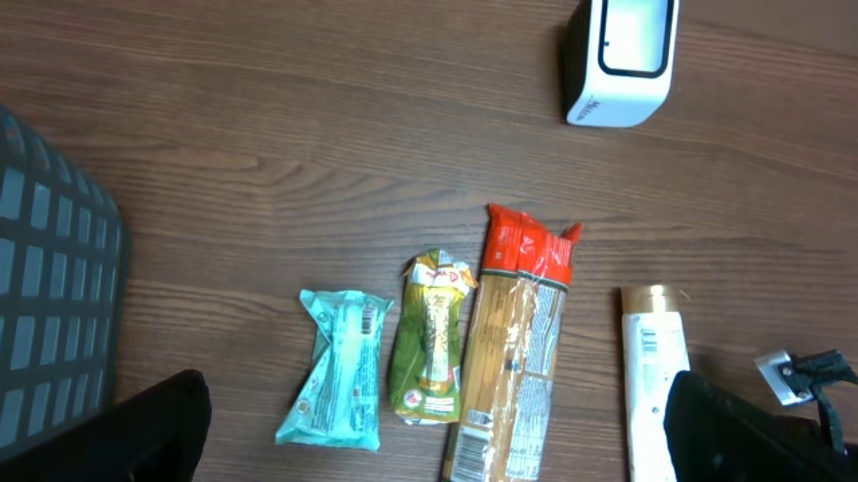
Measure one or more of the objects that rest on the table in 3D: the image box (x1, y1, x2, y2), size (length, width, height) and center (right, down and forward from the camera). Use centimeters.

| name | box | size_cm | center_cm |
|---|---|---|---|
| light blue packet | [275, 289, 393, 451] | [12.2, 7.6, 3.6] | [-7.6, 10.4, 36.2] |
| green snack wrapper | [389, 249, 477, 424] | [13.9, 5.7, 5.6] | [0.1, 8.0, 37.0] |

